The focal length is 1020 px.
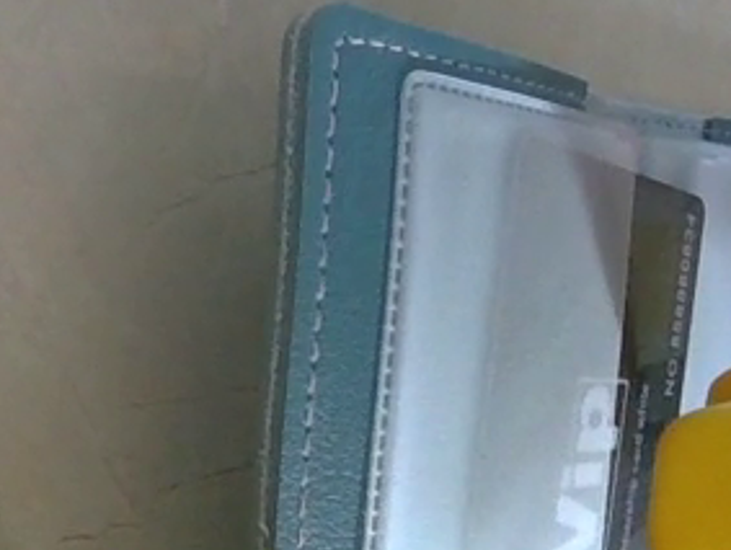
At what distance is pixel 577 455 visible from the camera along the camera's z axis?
13.2cm

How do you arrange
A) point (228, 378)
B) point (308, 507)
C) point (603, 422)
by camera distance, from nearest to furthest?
point (308, 507), point (228, 378), point (603, 422)

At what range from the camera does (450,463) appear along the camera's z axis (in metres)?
0.111

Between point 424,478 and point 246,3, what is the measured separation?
0.057 metres

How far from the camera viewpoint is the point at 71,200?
10.3 cm

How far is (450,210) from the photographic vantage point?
106mm

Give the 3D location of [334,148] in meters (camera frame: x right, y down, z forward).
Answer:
(-0.003, -0.011, 0.093)

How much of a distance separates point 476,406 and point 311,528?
27mm

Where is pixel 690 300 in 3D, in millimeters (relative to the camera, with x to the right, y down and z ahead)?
(48, 4, 155)

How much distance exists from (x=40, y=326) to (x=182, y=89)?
30 mm

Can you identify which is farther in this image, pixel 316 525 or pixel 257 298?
pixel 257 298

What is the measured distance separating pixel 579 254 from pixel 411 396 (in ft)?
0.117

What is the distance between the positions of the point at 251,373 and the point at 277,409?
0.026 m

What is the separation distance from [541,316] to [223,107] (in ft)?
0.146

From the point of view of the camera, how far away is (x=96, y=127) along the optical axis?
104mm

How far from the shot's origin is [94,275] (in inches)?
4.12

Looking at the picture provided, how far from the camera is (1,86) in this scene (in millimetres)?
97

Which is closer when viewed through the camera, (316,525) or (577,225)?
(316,525)

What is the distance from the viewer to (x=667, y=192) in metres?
0.147

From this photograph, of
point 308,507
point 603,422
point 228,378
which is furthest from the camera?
point 603,422

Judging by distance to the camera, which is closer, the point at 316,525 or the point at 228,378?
the point at 316,525

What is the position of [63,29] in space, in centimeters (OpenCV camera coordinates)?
(-3.1, -2.5, 10.1)

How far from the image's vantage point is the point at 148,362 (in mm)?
109
